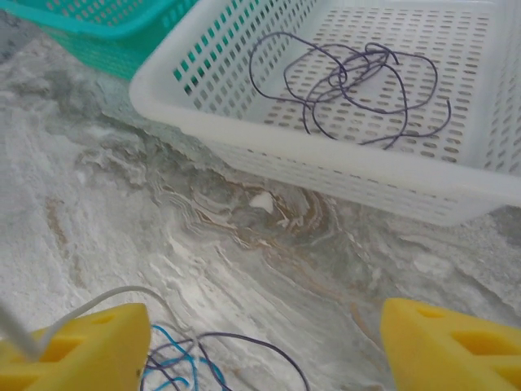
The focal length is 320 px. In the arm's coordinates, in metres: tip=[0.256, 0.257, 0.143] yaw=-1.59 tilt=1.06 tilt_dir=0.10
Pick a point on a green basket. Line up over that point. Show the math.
Green basket: pixel (111, 34)
Where the gripper would land: (308, 367)
Error right in the image ≈ -0.130 m
Error up in the image ≈ 0.236 m
Image right, in the arm's axes = (cos(yaw), sin(yaw)) = (cos(-1.59), sin(-1.59)) = (-0.019, -1.000)
Image up, in the arm's axes = (-sin(yaw), cos(yaw)) = (1.000, -0.019)
Move = error right · image right + error up · image up = -0.130 · (-0.019, -1.000) + 0.236 · (1.000, -0.019) = (0.238, 0.126) m
New position = tip + move = (0.256, 0.257) + (0.238, 0.126) = (0.494, 0.383) m
Length of the move = √(0.238² + 0.126²) = 0.269 m
Already lined up (within 0.02 m)? 0.269 ≥ 0.02, so no
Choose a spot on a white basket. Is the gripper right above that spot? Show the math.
White basket: pixel (445, 179)
Where the gripper would land: (308, 367)
Error right in the image ≈ 0.073 m
Error up in the image ≈ 0.055 m
Image right, in the arm's axes = (cos(yaw), sin(yaw)) = (cos(-1.59), sin(-1.59)) = (-0.019, -1.000)
Image up, in the arm's axes = (-sin(yaw), cos(yaw)) = (1.000, -0.019)
Move = error right · image right + error up · image up = 0.073 · (-0.019, -1.000) + 0.055 · (1.000, -0.019) = (0.054, -0.074) m
New position = tip + move = (0.256, 0.257) + (0.054, -0.074) = (0.310, 0.183) m
Length of the move = √(0.054² + (-0.074)²) = 0.092 m
Lined up (within 0.02 m)? 0.092 ≥ 0.02, so no
